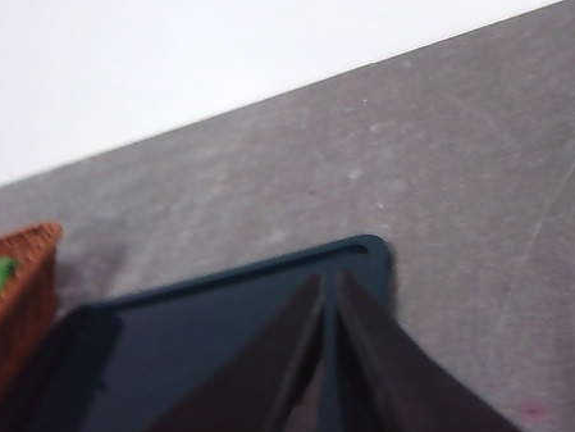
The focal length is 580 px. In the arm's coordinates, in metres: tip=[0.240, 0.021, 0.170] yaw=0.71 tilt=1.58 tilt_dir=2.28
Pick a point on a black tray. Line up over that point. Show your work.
Black tray: at (176, 350)
Spot straight below the gripper: below the image
Gap right in the image ≈ -0.159 m
Gap up in the image ≈ 0.196 m
Image right, in the arm's axes = (cos(yaw), sin(yaw)) = (cos(0.71), sin(0.71)) = (0.758, 0.652)
Image up, in the arm's axes = (-sin(yaw), cos(yaw)) = (-0.652, 0.758)
Move = gap right · image right + gap up · image up = -0.159 · (0.758, 0.652) + 0.196 · (-0.652, 0.758) = (-0.248, 0.045) m
New position = tip + move = (0.240, 0.021) + (-0.248, 0.045) = (-0.008, 0.066) m
Distance to move = √((-0.248)² + 0.045²) = 0.252 m
Lined up to begin with (within 0.02 m)? 0.252 ≥ 0.02, so no
